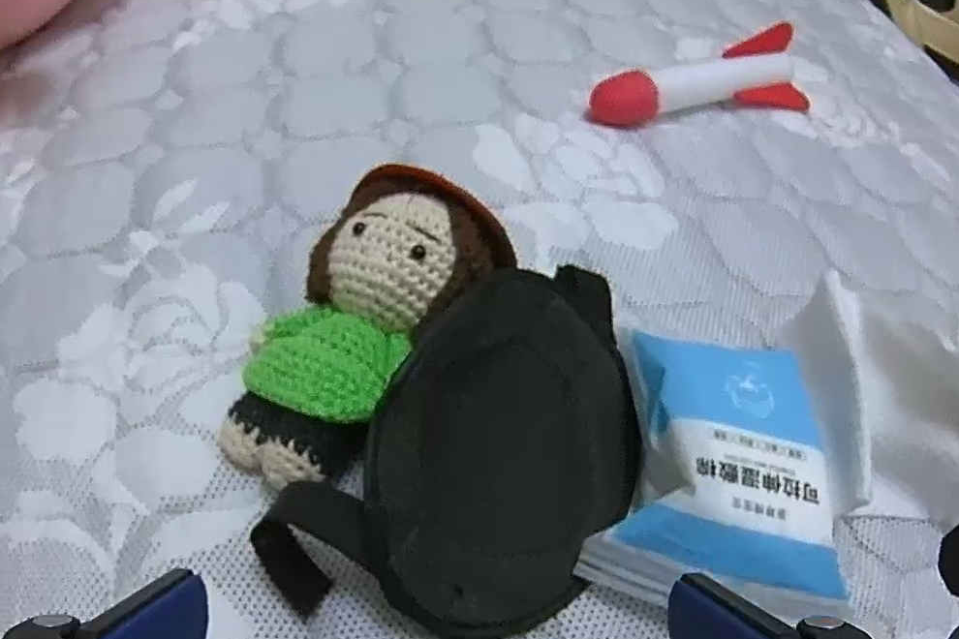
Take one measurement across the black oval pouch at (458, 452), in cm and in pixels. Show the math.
Actual size ≈ 8.2 cm
Edge pixels: (386, 391), (579, 556)
Size in pixels = √((579 - 386)² + (556 - 391)²) = 254 px
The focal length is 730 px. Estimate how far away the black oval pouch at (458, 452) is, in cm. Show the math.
Distance = focal length · actual size / size in pixels = 730 · 8.2 / 254 = 23.6 cm
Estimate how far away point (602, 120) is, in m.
0.382
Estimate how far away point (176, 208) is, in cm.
33.1
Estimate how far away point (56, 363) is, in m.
0.275
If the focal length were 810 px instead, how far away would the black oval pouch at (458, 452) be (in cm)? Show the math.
Distance = focal length · actual size / size in pixels = 810 · 8.2 / 254 = 26.1 cm
